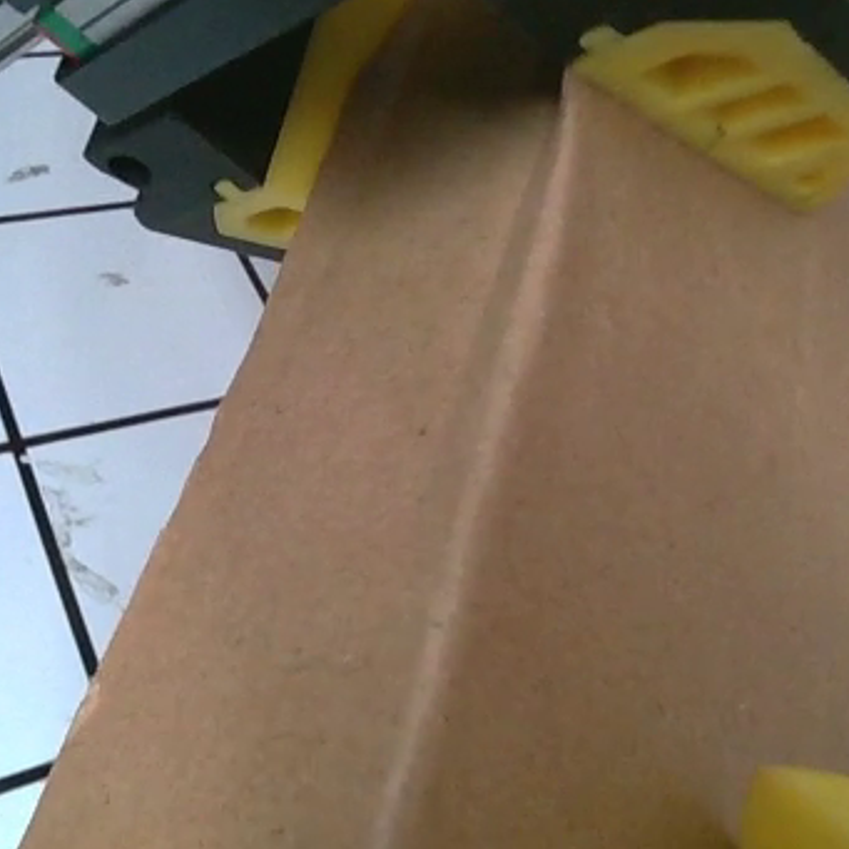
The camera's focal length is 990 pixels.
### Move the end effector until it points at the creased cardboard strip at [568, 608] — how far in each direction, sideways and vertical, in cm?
2.0 cm to the right, 2.2 cm up

